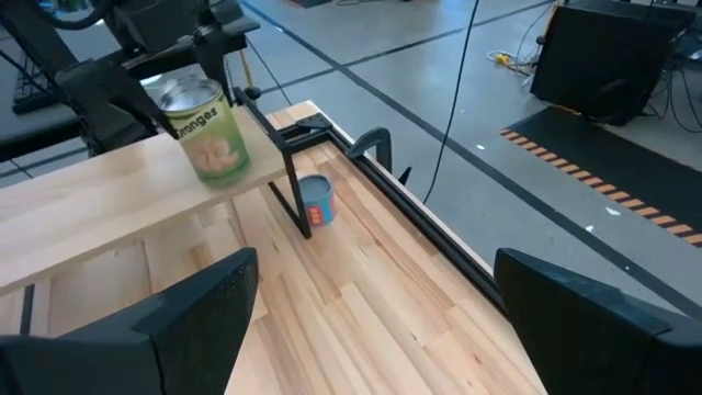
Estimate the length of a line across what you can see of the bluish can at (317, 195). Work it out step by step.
Actual span ≈ 8.3 cm
Edge pixels: (313, 174), (324, 224)
Span in the image = √((324 - 313)² + (224 - 174)²) = 51 px
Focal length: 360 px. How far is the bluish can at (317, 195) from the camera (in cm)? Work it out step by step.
Depth = focal length · actual span / span in the image = 360 · 8.3 / 51 = 58.6 cm
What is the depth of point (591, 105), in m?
2.226
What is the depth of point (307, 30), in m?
3.751
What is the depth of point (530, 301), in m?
0.090
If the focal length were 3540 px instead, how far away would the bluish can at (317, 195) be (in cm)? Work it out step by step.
Depth = focal length · actual span / span in the image = 3540 · 8.3 / 51 = 576.1 cm
